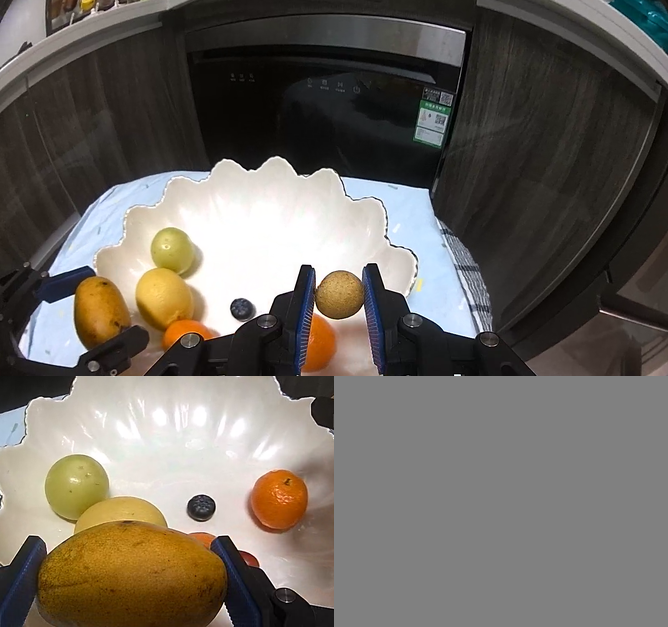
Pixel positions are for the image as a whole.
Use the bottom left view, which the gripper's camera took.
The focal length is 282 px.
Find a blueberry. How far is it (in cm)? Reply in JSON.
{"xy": [201, 508], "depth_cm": 20.9}
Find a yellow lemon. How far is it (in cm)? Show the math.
Position in the image: (119, 512)
Edge pixels: (80, 516), (160, 510)
Apparent size = √((160 - 80)² + (516 - 510)²) = 80 px
Real size ≈ 4.9 cm
Distance from the camera = focal length · real size / apparent size = 282 · 4.9 / 80 = 17.3 cm
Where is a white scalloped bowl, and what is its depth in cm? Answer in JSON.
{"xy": [176, 411], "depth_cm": 27.3}
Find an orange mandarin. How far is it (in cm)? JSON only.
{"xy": [279, 499], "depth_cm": 18.3}
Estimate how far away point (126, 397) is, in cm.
26.5
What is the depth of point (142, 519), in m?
0.16
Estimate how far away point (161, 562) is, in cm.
8.9
